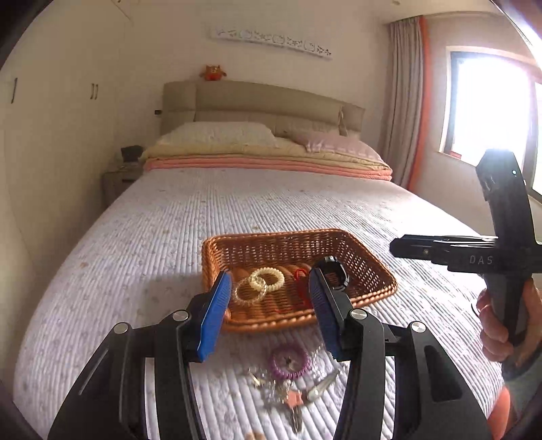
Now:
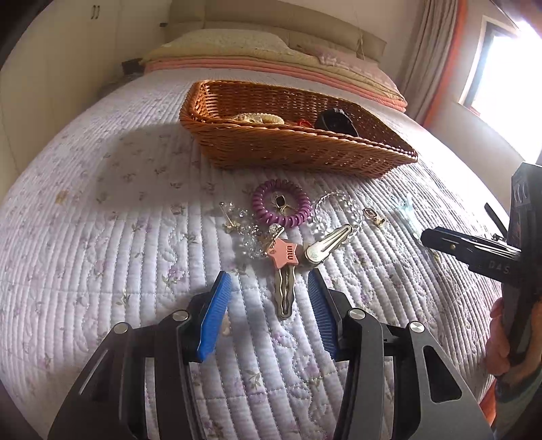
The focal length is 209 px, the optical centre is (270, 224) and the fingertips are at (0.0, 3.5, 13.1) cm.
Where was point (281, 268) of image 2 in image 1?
[293, 408]
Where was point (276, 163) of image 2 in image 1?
[282, 327]
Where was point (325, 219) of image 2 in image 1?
[321, 365]
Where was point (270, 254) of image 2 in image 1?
[285, 401]
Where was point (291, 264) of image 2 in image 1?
[299, 405]
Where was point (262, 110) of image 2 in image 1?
[264, 259]
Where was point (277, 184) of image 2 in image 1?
[286, 346]
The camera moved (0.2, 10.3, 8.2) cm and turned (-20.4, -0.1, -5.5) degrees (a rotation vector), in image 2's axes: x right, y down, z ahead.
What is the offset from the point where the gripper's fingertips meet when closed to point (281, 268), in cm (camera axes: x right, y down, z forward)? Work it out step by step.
Match in image 1: (293, 408)
Lens distortion: too large to triangulate
Depth ≈ 13.6 cm
Right of the camera = (x − centre x) × depth / focal length = (281 − 270) × 13.6 / 209 = 0.7 cm
Down from the camera = (y − centre y) × depth / focal length = (268 − 224) × 13.6 / 209 = 2.9 cm
Offset = (right, down, depth) − fingertips = (0.7, 2.9, 13.6) − (0.0, 3.5, 13.1) = (0.7, -0.6, 0.5) cm
Between the fingers? maybe
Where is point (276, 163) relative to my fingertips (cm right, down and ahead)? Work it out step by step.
Match in image 1: (282, 327)
Lens distortion: too large to triangulate
Depth ≈ 20.8 cm
Right of the camera = (x − centre x) × depth / focal length = (276 − 270) × 20.8 / 209 = 0.6 cm
Down from the camera = (y − centre y) × depth / focal length = (163 − 224) × 20.8 / 209 = -6.1 cm
Offset = (right, down, depth) − fingertips = (0.6, -6.1, 20.8) − (0.0, 3.5, 13.1) = (0.6, -9.6, 7.7) cm
Between the fingers? no
